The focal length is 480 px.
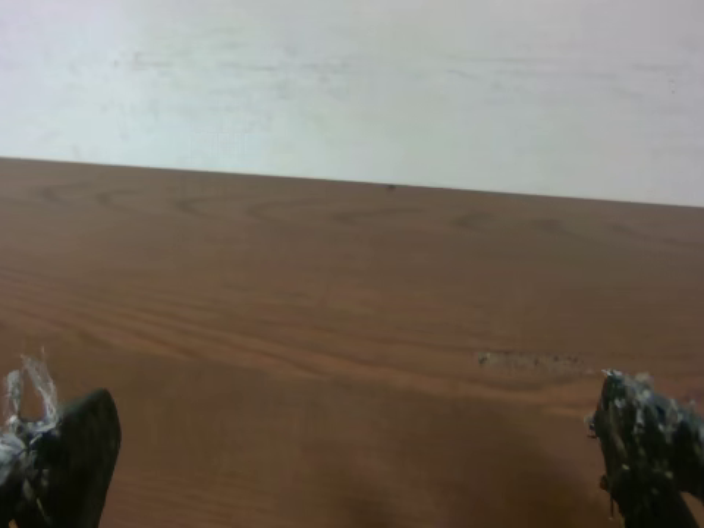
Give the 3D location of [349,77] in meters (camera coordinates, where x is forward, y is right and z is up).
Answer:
(0.567, -0.003, 0.224)

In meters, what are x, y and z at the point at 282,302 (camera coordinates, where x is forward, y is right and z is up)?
(0.407, -0.060, -0.033)

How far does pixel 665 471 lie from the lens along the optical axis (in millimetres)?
76

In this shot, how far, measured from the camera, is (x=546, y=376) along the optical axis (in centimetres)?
33.5

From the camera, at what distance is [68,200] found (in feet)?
1.917

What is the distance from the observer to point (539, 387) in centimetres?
32.5

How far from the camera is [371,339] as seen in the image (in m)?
0.367

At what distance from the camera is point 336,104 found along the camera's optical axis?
586mm

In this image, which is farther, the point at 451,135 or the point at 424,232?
the point at 451,135

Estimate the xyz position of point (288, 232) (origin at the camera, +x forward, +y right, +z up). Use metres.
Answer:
(0.513, -0.069, 0.034)

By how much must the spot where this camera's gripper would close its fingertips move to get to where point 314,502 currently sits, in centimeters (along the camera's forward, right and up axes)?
(16.1, -1.9, -9.4)

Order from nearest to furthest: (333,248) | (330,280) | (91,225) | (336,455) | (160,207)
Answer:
(336,455)
(330,280)
(333,248)
(91,225)
(160,207)

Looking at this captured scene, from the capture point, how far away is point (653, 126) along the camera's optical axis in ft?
1.745

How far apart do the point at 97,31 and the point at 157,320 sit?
44.2cm

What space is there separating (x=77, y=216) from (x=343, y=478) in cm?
45.8

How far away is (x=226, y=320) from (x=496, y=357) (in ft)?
0.696

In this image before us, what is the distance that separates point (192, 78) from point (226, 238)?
0.812ft

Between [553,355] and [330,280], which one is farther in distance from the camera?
[330,280]

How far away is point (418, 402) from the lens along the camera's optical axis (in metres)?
0.315

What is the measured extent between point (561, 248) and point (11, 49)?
0.752 metres

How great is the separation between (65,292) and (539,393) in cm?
39.9

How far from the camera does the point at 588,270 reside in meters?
0.451

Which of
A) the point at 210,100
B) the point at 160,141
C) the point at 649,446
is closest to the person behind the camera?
the point at 649,446

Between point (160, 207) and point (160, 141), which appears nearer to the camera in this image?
point (160, 207)

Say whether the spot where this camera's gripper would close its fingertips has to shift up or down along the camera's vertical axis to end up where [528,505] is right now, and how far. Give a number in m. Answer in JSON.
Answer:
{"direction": "down", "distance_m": 0.095}

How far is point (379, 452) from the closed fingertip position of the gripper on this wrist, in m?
0.203

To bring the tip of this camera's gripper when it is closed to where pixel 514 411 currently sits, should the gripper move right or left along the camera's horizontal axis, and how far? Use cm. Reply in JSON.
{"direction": "right", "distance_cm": 10.7}
